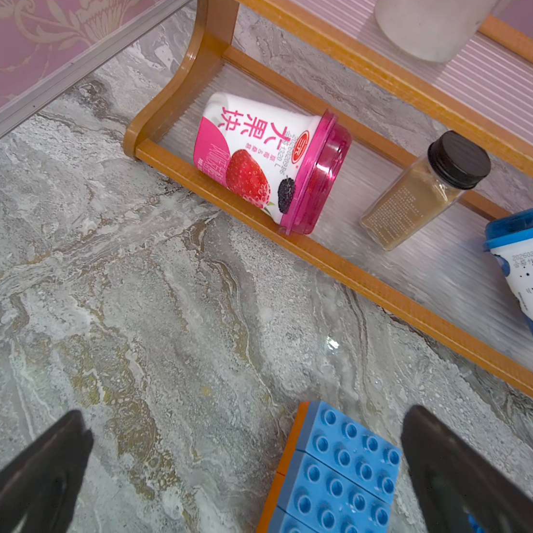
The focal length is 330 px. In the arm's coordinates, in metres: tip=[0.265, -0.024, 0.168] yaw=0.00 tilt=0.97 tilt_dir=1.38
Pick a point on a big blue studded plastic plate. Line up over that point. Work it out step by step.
Big blue studded plastic plate: pixel (340, 465)
Where the gripper would land: (187, 420)
Offset right in the image: about 0.092 m
Offset up in the image: about -0.024 m
Image right, in the arm's axes = (cos(yaw), sin(yaw)) = (cos(0.00), sin(0.00)) = (1.000, 0.000)
Image up, in the arm's axes = (-sin(yaw), cos(yaw)) = (0.000, 1.000)
Move = offset right * image right + offset up * image up = 0.092 * (1.000, 0.000) + (-0.024) * (0.000, 1.000) = (0.092, -0.024) m
Goal = tip + move = (0.265, -0.024) + (0.092, -0.024) = (0.357, -0.048) m
Distance to move = sqrt(0.092^2 + (-0.024)^2) = 0.095 m
Lined up before the move (within 0.02 m)? 0.095 >= 0.02, so no
